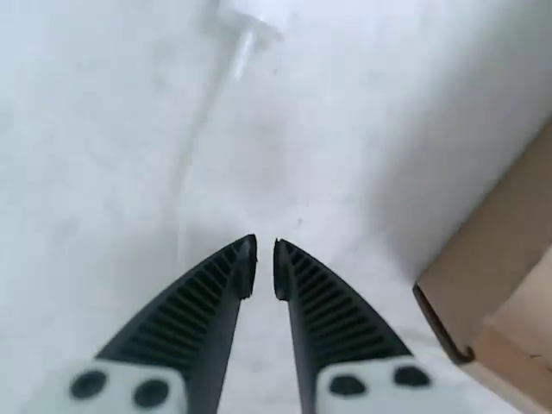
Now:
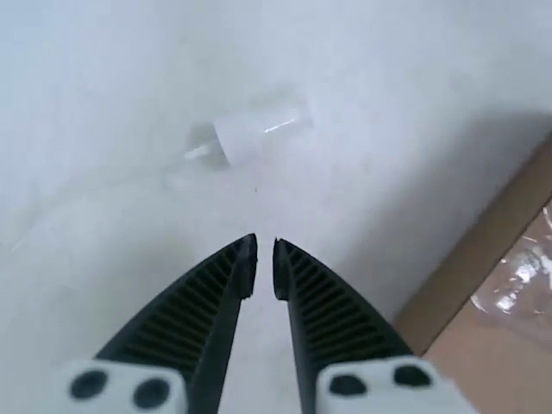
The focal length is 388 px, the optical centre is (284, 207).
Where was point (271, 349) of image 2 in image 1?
hidden
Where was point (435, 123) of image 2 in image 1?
out of view
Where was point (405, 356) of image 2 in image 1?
on the gripper
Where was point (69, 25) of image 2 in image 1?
out of view
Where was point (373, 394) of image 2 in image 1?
on the gripper
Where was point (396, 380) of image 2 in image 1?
on the gripper
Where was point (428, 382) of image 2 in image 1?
on the gripper
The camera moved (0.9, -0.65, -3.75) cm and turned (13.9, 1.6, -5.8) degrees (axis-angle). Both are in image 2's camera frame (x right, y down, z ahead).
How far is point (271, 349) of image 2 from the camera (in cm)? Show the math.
In image 1: hidden, so can't triangulate
Estimated depth: about 18.4 cm
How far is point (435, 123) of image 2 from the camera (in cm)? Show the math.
In image 1: out of view, so can't triangulate
Estimated depth: about 20.0 cm
